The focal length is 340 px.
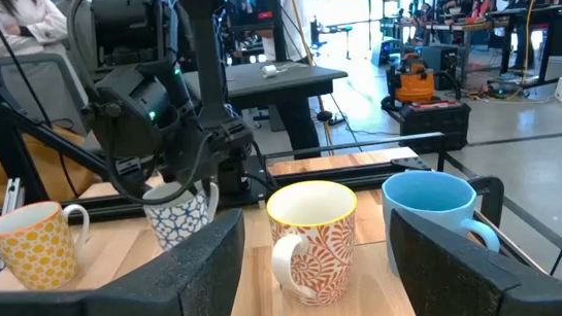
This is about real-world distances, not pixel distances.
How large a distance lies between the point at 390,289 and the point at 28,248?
1.472 ft

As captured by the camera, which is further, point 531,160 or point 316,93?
point 531,160

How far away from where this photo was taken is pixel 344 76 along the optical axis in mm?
995

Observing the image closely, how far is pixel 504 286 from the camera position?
0.189 ft

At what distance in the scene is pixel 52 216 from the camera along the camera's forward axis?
0.449 metres

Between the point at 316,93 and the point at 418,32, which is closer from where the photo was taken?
the point at 316,93

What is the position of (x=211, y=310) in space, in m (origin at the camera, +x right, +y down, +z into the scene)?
(-0.016, 0.034, 0.074)

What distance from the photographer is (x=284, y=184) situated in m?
0.648

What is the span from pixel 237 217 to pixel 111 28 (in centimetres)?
31.9

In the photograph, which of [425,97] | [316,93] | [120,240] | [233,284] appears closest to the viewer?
[233,284]

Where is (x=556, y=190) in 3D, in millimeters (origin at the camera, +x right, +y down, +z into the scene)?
(1728, 207, 2008)

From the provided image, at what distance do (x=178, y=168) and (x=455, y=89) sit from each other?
4.384m

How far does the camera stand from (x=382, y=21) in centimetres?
463.1

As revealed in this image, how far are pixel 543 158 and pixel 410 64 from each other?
1.951 metres

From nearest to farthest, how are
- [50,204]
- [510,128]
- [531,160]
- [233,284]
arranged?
1. [233,284]
2. [50,204]
3. [531,160]
4. [510,128]

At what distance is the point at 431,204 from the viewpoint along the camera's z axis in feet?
1.177

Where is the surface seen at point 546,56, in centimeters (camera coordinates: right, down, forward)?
(311.7, -120.0, 378.5)

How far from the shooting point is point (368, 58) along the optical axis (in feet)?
15.791

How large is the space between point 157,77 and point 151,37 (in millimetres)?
41

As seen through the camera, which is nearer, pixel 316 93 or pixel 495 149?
pixel 316 93

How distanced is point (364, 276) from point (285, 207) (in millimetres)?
124

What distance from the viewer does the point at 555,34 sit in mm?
3940

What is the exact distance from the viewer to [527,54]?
12.660 feet
